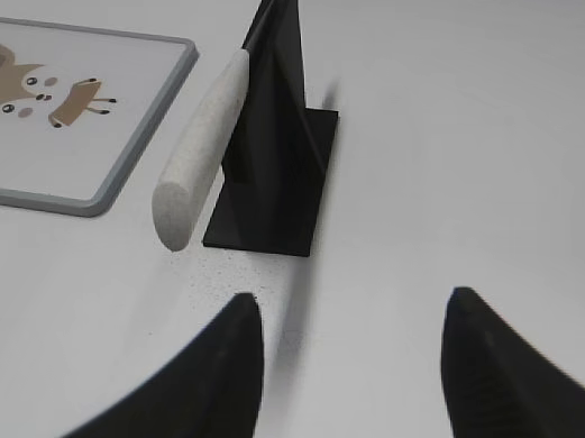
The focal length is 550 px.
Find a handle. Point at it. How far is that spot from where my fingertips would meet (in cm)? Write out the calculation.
Where the fingertips would meet: pixel (355, 335), depth ~ 12.1 cm
Handle: pixel (185, 181), depth ~ 24.7 cm
Ahead = object depth - fingertip depth = 24.7 - 12.1 = 12.6 cm
Right of the fingertips ~ -7.7 cm
Down from the fingertips ~ -4.3 cm
Total distance = sqrt(ahead**2 + right**2 + down**2) = sqrt(12.6**2 + (-7.7)**2 + (-4.3)**2) = 15.4 cm
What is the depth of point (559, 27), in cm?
58.9
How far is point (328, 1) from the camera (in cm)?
61.1
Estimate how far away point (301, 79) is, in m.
0.458
